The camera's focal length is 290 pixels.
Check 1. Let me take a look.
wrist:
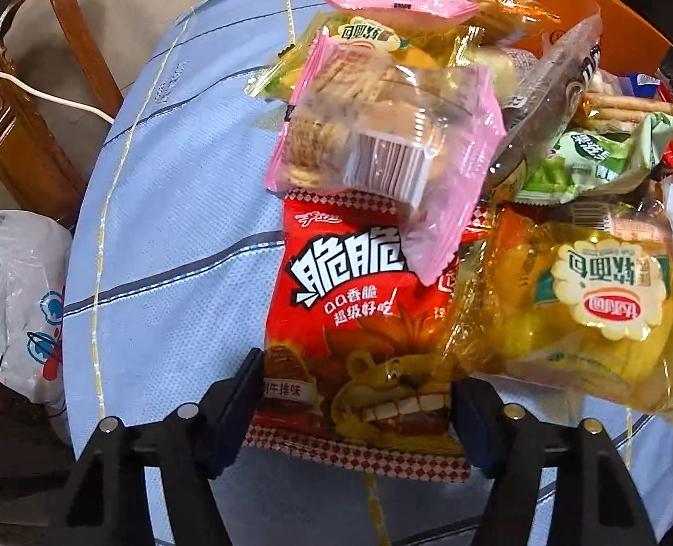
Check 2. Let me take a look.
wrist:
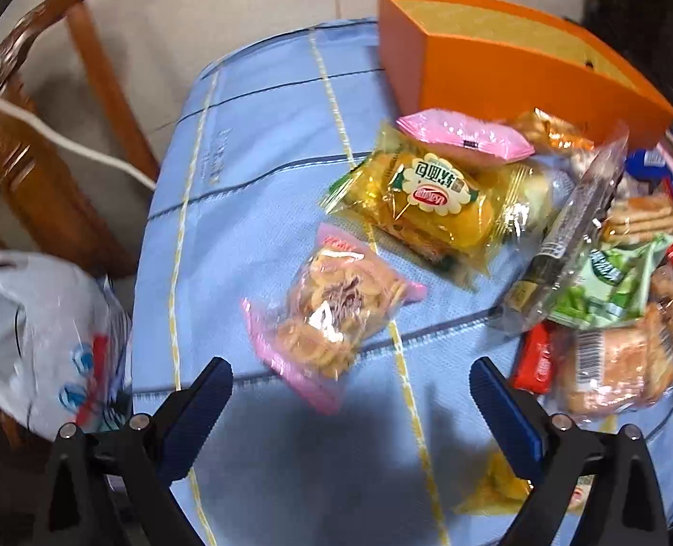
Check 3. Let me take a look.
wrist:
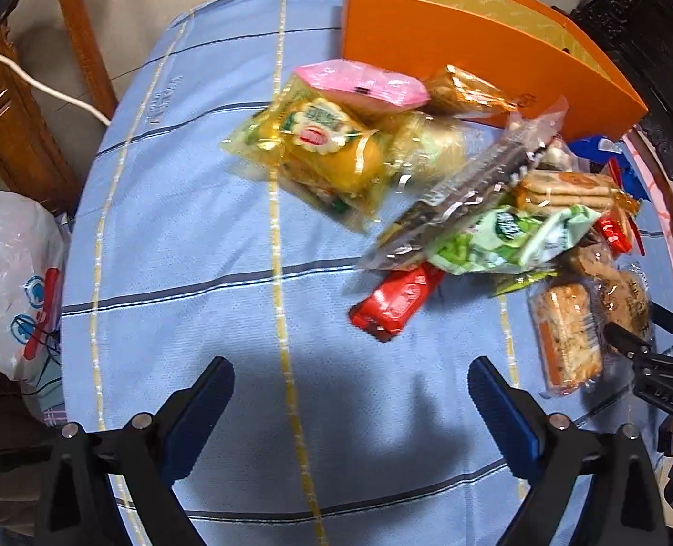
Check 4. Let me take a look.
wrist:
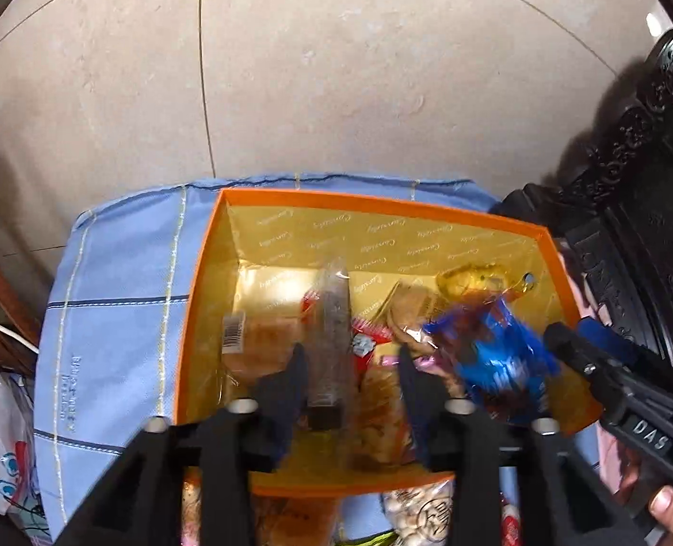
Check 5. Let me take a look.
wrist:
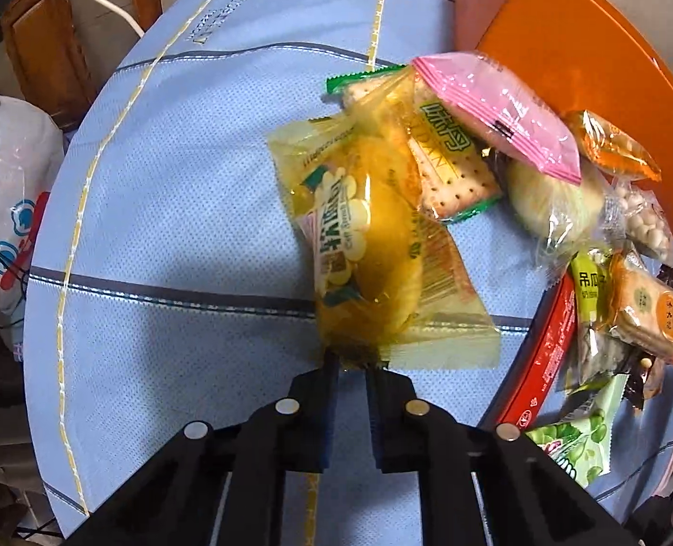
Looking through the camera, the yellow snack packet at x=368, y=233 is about 9 cm away.
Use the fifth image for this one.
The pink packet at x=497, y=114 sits 9 cm from the camera.
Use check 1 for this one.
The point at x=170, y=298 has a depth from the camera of 14 cm.
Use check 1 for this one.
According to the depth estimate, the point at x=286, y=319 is 10 cm from the camera.
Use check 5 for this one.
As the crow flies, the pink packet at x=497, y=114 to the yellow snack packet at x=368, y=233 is 7 cm.
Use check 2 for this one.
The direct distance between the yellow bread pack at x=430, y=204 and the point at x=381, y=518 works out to 18 cm.
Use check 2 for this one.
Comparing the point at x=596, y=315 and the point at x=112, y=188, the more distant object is the point at x=112, y=188.
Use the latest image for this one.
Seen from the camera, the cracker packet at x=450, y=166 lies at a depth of 13 cm.
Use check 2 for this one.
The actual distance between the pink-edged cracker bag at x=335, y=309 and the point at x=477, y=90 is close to 19 cm.
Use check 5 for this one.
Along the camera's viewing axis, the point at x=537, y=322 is 14 cm out.
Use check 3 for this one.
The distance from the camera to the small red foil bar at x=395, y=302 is 17 cm.
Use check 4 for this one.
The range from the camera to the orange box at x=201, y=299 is 19 cm.
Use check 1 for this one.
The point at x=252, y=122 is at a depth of 17 cm.
